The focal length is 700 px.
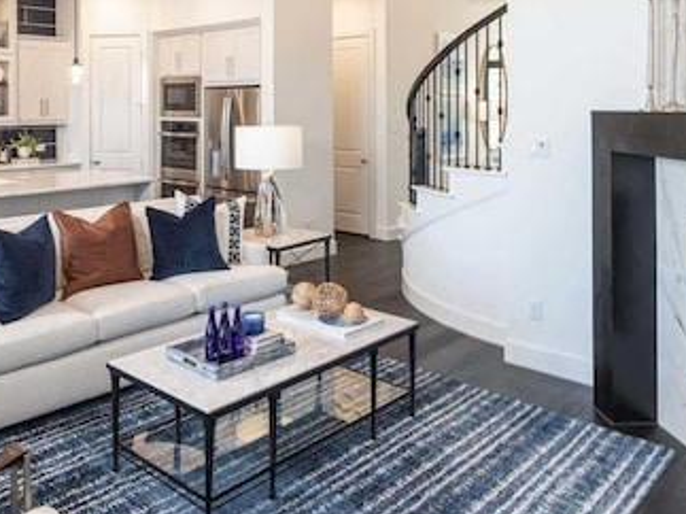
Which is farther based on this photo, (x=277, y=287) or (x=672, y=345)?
(x=277, y=287)

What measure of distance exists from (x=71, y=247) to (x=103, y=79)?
14.7 ft

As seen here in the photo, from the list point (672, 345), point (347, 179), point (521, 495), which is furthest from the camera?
point (347, 179)

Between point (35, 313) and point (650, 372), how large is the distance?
3.21 meters

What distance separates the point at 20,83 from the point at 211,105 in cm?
236

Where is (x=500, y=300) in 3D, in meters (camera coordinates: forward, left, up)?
(4.99, -1.06, -0.29)

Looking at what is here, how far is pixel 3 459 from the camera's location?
77.6 inches

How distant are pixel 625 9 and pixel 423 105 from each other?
262 centimetres

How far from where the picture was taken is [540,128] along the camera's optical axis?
4.20m

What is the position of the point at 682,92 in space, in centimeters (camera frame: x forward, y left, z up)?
(351, -162, 80)

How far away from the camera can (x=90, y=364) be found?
3.66m

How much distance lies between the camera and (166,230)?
450 cm

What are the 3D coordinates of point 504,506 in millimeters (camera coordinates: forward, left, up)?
(2969, -635, -996)

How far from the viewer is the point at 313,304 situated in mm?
3739

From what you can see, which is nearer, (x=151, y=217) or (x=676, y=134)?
(x=676, y=134)

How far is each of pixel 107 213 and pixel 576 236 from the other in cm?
285

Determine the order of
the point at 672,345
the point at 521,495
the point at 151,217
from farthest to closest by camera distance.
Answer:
the point at 151,217
the point at 672,345
the point at 521,495

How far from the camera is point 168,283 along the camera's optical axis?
4328mm

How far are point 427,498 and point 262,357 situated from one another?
0.89 metres

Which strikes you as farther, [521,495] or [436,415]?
[436,415]

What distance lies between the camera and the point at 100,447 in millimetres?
3273

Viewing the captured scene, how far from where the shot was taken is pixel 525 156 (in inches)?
168

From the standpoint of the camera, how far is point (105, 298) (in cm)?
392
